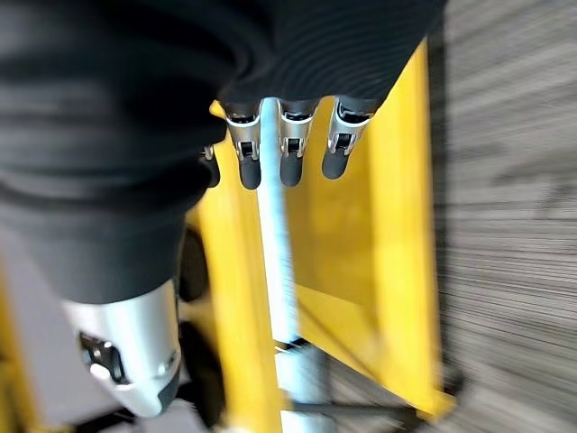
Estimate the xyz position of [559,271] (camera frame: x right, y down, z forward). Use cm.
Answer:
(50.2, 7.3, 49.8)

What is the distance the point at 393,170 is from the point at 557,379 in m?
0.49

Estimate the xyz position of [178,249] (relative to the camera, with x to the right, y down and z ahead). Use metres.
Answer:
(-0.024, 0.005, 0.071)

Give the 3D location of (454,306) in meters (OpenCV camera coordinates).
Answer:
(0.417, 0.175, 0.660)

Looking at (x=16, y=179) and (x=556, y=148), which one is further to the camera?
(x=556, y=148)

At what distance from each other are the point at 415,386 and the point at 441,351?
19.0 centimetres

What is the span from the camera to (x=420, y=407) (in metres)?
0.56

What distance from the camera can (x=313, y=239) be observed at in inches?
30.88

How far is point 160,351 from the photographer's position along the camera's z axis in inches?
3.15

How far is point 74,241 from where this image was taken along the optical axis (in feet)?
0.18

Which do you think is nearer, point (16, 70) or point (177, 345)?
point (16, 70)

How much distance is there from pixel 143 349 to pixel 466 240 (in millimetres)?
706

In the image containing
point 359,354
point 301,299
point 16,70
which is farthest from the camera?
point 301,299

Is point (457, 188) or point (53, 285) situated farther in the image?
point (457, 188)

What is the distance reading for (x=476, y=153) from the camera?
1.895 ft

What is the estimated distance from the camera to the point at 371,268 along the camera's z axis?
615mm

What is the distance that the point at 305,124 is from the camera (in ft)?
0.47

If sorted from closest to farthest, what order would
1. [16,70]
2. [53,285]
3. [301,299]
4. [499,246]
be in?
1. [16,70]
2. [53,285]
3. [499,246]
4. [301,299]

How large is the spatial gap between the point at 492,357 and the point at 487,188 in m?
0.36

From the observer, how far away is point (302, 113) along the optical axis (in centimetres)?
13.3

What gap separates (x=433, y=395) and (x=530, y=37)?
0.67 meters

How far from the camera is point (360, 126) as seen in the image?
0.418 ft

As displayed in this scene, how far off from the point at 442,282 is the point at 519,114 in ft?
1.23
